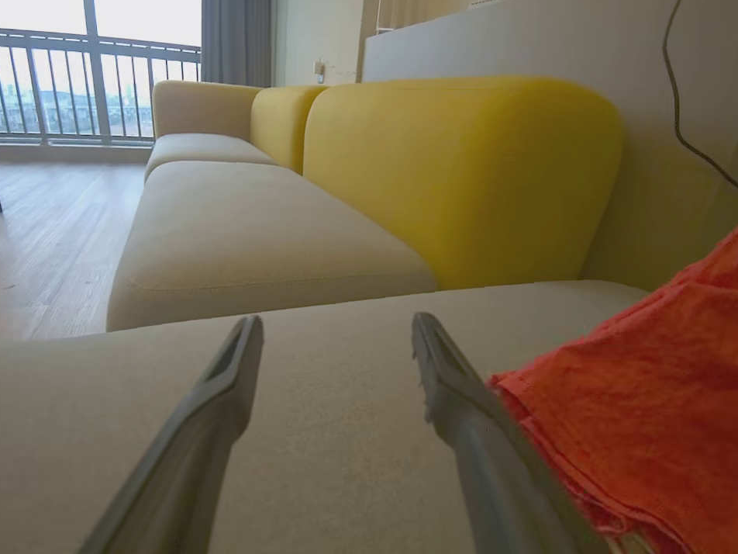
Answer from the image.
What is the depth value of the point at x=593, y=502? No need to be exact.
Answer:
22 cm.
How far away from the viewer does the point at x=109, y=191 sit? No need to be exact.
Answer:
222 cm.
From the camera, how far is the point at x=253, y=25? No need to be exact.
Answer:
316 cm.
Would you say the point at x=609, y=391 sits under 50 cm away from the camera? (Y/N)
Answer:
Y.
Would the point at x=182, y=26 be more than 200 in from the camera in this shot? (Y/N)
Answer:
N.
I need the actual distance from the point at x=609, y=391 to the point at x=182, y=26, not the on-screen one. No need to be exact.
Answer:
402 cm.
